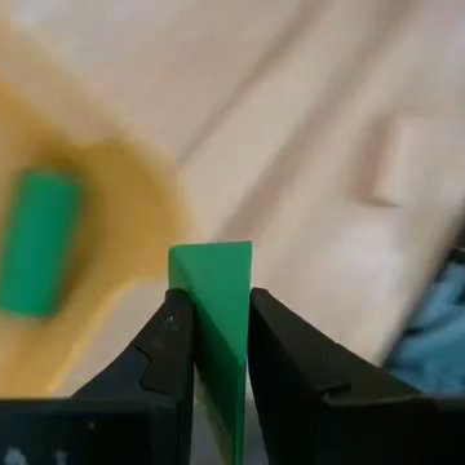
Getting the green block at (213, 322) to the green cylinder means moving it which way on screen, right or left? left
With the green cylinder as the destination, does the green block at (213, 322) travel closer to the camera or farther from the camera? farther
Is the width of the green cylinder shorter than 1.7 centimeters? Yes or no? no
